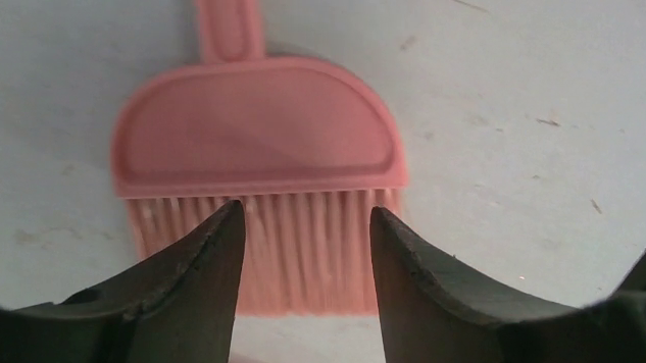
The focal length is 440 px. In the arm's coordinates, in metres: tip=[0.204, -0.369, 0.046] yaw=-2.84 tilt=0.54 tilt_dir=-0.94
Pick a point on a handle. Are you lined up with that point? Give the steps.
Handle: at (220, 17)
Where the gripper would land: (317, 183)
Gap right in the image ~ -0.036 m
Gap up in the image ~ 0.063 m
Image right, in the arm's axes = (cos(yaw), sin(yaw)) = (cos(-2.84), sin(-2.84)) = (-0.955, -0.297)
Image up, in the arm's axes = (-sin(yaw), cos(yaw)) = (0.297, -0.955)
Move = gap right * image right + gap up * image up = -0.036 * (-0.955, -0.297) + 0.063 * (0.297, -0.955) = (0.053, -0.049) m
Goal = tip + move = (0.204, -0.369) + (0.053, -0.049) = (0.257, -0.418) m
Length of the move = sqrt(0.053**2 + (-0.049)**2) = 0.072 m
Lined up (within 0.02 m)? 0.072 >= 0.02, so no
